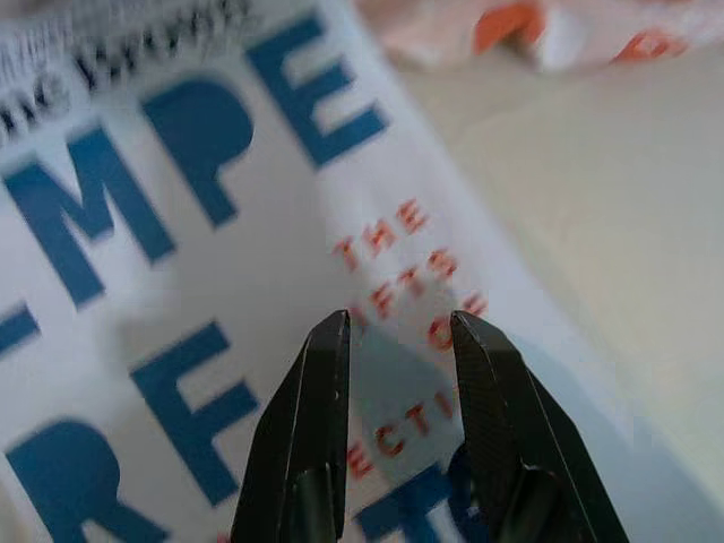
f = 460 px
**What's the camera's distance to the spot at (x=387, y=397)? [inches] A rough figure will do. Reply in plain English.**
In this image, the depth of the spot at (x=387, y=397) is roughly 5 inches.

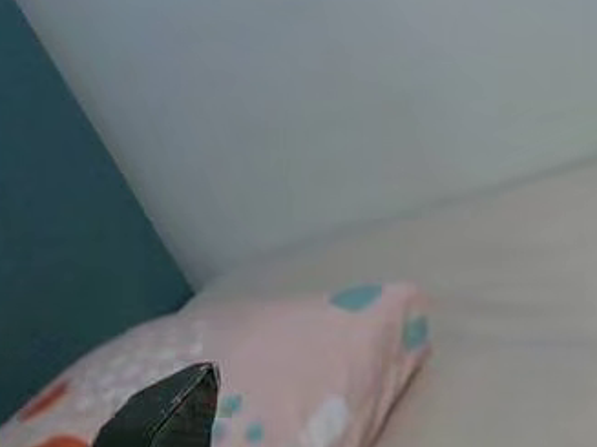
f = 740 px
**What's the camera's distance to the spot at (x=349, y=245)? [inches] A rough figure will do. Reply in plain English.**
In this image, the depth of the spot at (x=349, y=245) is roughly 36 inches.

